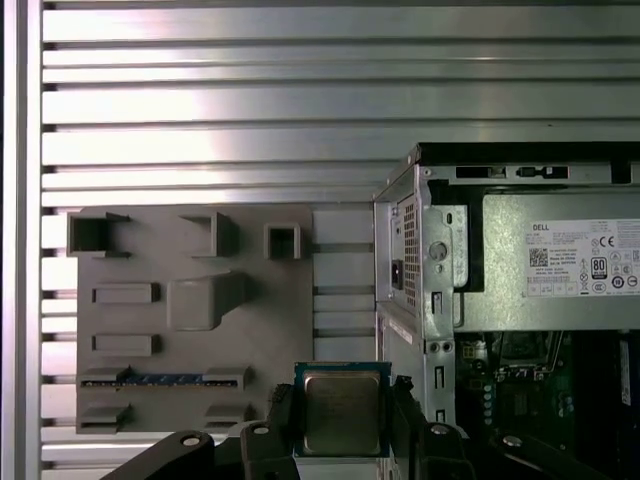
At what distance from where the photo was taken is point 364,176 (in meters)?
0.378

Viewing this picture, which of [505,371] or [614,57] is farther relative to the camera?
[614,57]

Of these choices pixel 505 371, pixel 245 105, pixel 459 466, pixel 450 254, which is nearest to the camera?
pixel 459 466

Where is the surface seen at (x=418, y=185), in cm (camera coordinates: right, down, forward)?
(5.3, -3.2, 21.0)

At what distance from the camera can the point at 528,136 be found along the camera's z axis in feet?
1.250

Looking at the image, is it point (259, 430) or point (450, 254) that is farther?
point (450, 254)

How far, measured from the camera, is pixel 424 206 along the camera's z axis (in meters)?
0.205

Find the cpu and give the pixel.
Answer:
[340,408]

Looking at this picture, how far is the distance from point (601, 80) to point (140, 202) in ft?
1.516

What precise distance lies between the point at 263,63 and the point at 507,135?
24.6 centimetres

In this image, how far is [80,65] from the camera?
38.1cm

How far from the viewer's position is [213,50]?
381mm

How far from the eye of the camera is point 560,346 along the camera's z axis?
357mm

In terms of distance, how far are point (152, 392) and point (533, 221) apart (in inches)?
13.54

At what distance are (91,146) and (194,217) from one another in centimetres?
14.0

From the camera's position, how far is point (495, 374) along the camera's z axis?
35.5cm

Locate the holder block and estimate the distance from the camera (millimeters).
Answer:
(191,311), 228 millimeters

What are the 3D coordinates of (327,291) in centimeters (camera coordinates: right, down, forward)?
(0.8, 4.4, 37.7)

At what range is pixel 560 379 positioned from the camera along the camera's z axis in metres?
0.357
